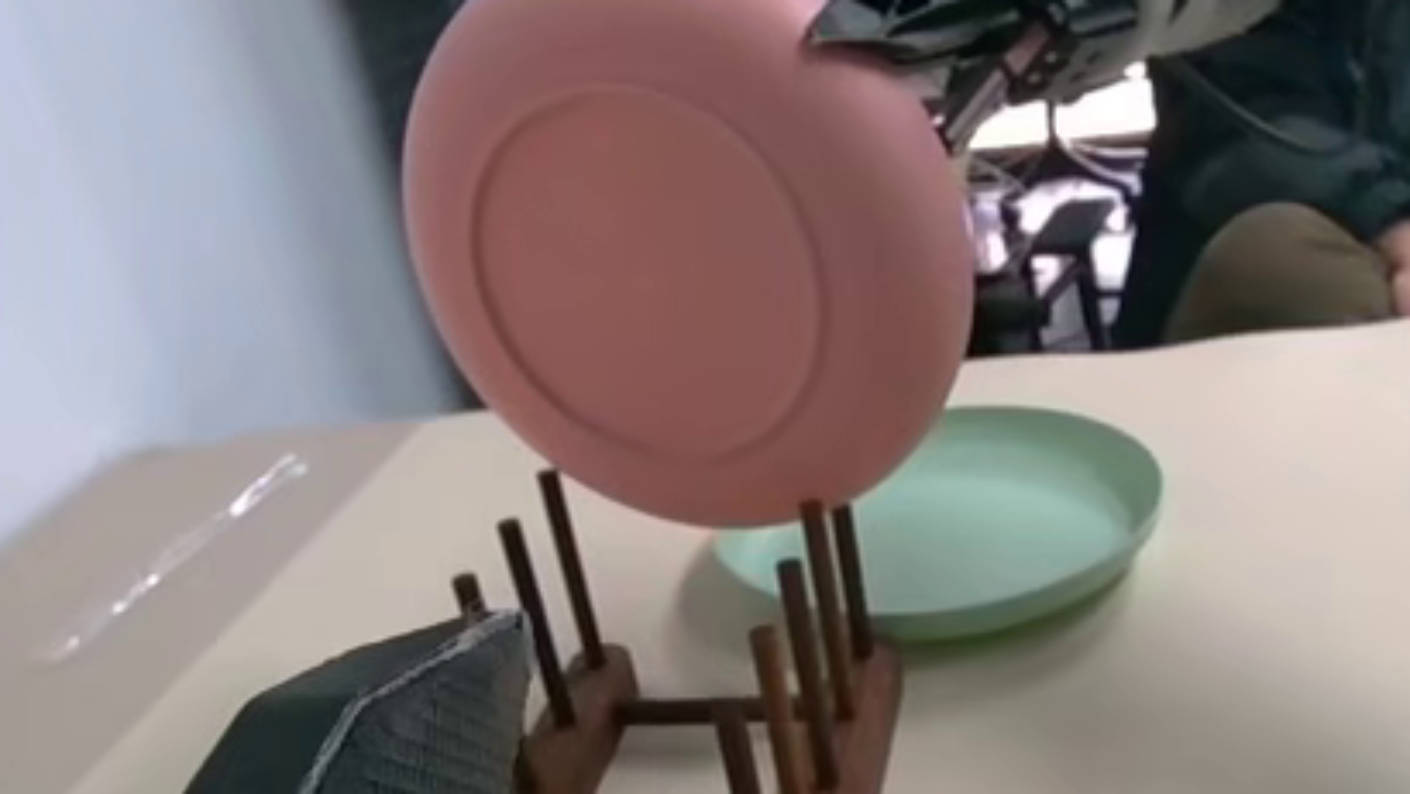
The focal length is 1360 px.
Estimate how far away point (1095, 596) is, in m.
0.51
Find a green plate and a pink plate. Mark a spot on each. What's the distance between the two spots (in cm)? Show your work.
Green plate: pixel (1019, 513), depth ≈ 58.0 cm
Pink plate: pixel (689, 225), depth ≈ 37.8 cm
Offset in the image plane ≈ 13.7 cm
Depth offset = 58.0 - 37.8 = 20.2 cm
Distance = sqrt(offset in the image plane^2 + depth offset^2) = sqrt(13.7^2 + 20.2^2) = 24.4 cm
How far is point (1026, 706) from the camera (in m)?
0.46
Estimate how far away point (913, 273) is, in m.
0.36
